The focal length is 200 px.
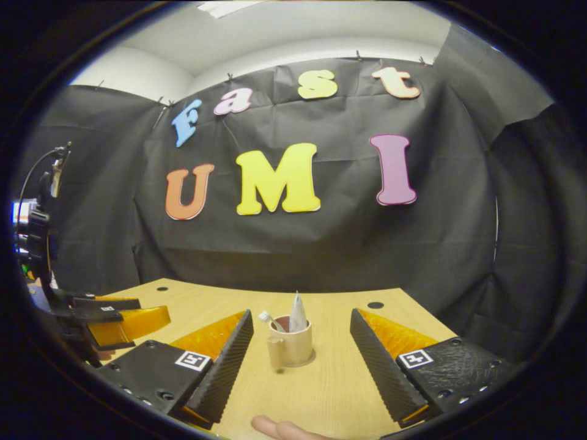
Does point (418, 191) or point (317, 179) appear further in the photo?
point (317, 179)

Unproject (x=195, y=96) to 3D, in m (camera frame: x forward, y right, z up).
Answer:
(1.008, -0.725, 1.020)

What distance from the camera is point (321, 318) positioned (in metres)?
0.464

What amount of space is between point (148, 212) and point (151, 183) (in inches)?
8.49

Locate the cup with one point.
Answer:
(290, 345)

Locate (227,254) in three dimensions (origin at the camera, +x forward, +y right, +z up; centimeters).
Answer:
(76.7, -27.1, -15.9)

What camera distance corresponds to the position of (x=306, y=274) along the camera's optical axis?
715mm

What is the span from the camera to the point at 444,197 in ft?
1.778

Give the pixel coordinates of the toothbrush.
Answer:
(266, 318)

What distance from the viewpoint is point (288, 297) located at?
25.45 inches

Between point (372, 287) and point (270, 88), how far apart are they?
119.4 cm

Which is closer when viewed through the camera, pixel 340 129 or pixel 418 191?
pixel 418 191

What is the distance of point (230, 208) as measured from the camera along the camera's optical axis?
789mm

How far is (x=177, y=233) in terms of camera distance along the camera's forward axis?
852 mm

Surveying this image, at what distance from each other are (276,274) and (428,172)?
0.728 m

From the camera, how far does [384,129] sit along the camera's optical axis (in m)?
0.634

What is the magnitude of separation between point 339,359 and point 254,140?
93.3 cm

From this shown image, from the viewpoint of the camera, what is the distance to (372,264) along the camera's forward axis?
0.649m

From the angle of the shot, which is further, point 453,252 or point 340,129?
point 340,129
